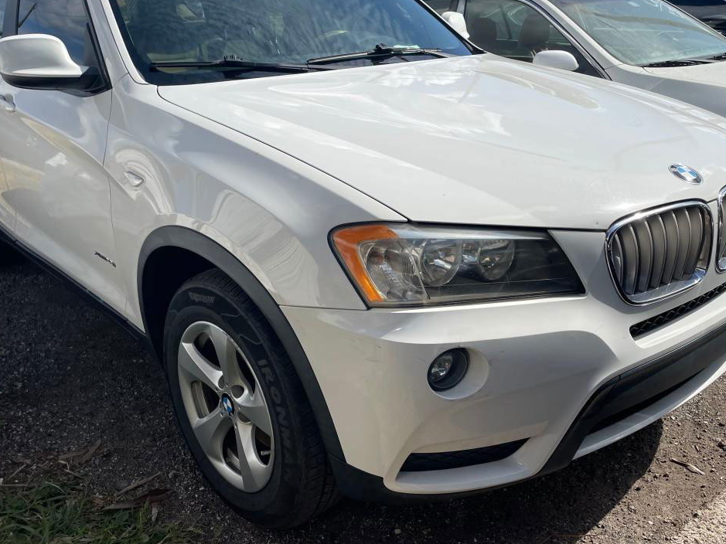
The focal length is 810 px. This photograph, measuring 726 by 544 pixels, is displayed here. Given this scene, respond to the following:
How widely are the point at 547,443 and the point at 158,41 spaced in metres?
1.90

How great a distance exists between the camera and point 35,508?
8.58 ft

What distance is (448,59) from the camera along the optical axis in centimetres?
341

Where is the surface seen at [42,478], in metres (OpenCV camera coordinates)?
(-1.10, 0.71, 2.80)

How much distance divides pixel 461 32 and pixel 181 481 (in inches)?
95.2

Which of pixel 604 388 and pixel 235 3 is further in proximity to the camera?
pixel 235 3

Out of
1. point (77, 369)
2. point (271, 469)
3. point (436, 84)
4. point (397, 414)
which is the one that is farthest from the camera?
point (77, 369)

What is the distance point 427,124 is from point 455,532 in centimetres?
127

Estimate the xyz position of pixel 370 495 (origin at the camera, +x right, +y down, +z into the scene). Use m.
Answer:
(0.02, 0.57, 2.08)

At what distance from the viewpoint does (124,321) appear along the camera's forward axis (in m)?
2.92

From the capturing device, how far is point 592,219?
2040 millimetres

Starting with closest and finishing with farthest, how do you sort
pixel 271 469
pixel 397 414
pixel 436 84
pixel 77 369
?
pixel 397 414
pixel 271 469
pixel 436 84
pixel 77 369

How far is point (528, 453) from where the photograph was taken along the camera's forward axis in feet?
6.78

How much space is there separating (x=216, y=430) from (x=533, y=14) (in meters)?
3.90

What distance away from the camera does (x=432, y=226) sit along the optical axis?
1.95 meters

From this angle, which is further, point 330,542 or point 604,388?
point 330,542

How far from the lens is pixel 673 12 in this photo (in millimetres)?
5699

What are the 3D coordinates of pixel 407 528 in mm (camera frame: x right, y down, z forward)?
(142, 811, 2587)

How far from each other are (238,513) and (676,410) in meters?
1.78

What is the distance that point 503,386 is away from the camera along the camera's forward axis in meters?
1.92

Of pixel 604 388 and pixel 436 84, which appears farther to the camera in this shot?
pixel 436 84

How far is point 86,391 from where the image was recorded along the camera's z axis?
343 cm

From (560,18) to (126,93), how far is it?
11.2 ft
